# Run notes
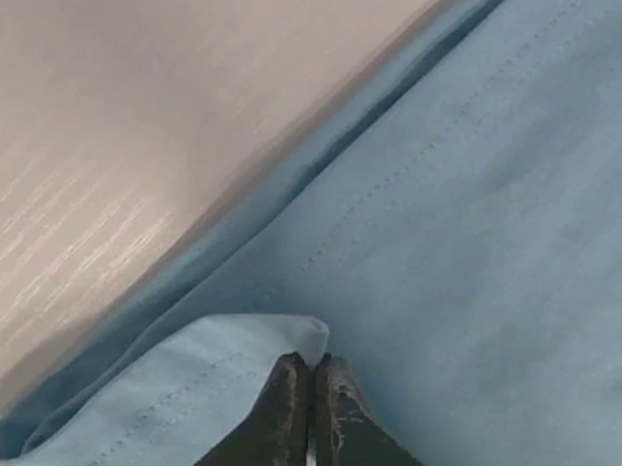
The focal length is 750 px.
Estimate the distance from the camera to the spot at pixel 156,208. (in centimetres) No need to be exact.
17
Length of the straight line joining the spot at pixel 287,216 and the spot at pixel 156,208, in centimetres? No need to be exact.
3
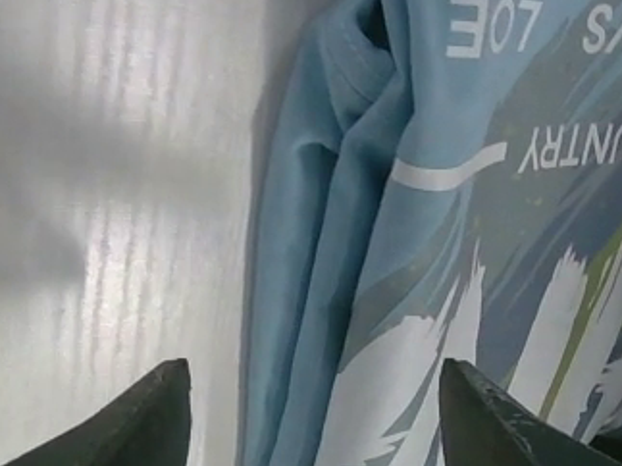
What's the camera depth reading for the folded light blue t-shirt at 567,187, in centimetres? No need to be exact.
21
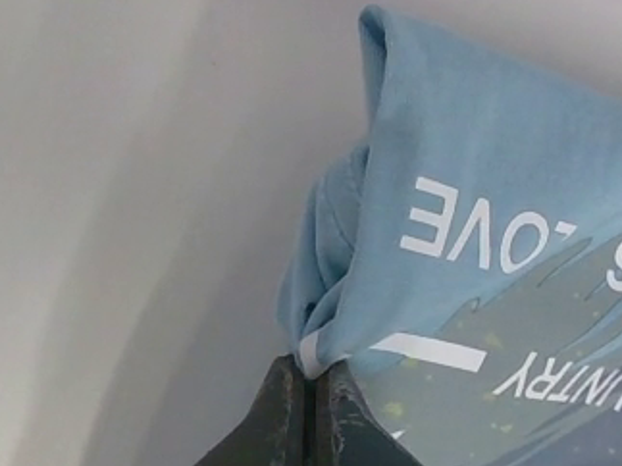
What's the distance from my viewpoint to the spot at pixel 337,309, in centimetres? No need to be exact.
15
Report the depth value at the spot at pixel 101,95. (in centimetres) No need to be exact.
20
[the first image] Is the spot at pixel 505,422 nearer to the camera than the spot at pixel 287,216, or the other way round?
spot at pixel 287,216
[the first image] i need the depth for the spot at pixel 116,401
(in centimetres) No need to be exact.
18
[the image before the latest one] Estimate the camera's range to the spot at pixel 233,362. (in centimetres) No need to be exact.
18
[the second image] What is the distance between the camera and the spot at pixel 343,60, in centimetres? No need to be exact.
15
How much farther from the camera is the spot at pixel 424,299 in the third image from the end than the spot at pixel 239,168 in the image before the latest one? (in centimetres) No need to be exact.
3
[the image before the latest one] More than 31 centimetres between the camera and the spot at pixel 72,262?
no
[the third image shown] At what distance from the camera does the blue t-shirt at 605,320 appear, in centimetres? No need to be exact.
20
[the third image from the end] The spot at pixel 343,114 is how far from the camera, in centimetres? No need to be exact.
17
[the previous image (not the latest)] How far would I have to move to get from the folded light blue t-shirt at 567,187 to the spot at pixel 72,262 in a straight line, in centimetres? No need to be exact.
13
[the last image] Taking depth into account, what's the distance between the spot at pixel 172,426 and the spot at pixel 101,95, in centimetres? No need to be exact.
9
